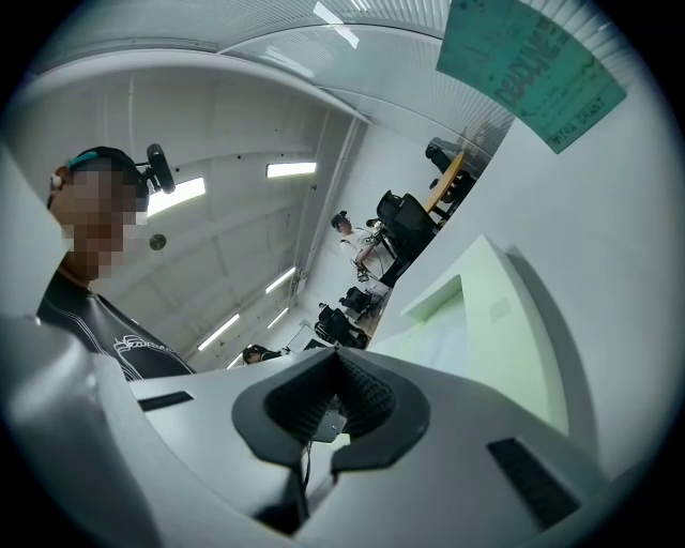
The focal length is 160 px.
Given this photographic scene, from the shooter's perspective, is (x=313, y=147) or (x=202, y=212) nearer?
(x=202, y=212)

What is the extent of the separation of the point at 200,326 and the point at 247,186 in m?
4.021

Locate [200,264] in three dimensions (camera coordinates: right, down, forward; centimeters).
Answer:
(-308.2, -21.9, 285.7)

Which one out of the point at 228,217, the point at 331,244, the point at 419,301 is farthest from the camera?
the point at 331,244

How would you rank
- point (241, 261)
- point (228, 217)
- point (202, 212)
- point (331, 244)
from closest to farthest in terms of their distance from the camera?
point (202, 212)
point (228, 217)
point (241, 261)
point (331, 244)

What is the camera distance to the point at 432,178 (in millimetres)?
3091

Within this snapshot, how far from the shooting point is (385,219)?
1266 mm

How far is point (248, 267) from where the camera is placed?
4405 mm

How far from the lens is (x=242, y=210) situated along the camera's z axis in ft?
10.249

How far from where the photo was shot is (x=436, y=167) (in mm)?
2923

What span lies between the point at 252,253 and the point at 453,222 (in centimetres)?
475.5

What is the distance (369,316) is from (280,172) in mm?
4490

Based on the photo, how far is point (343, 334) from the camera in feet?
7.673

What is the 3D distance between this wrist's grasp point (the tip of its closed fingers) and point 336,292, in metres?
6.047

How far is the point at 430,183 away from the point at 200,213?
4.805m

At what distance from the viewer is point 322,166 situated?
362.4 cm

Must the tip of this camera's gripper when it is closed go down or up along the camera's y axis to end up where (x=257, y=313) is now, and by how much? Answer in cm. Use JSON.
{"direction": "down", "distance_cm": 139.5}

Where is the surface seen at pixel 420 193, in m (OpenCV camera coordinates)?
(1.858, -1.961, 3.424)

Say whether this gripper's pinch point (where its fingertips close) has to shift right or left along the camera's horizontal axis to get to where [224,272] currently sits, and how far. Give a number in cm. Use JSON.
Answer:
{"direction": "left", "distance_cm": 303.6}

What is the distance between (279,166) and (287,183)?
1822 millimetres

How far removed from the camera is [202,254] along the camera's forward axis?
2.781 meters

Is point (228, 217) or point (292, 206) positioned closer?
point (228, 217)

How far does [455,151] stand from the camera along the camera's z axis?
172.0 centimetres

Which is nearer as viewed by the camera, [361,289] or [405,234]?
[405,234]

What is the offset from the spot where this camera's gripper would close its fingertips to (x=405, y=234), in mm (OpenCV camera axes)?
(513, -377, 1135)

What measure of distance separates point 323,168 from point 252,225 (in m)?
2.298

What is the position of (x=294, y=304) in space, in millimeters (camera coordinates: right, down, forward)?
(-2066, 1286, 6809)
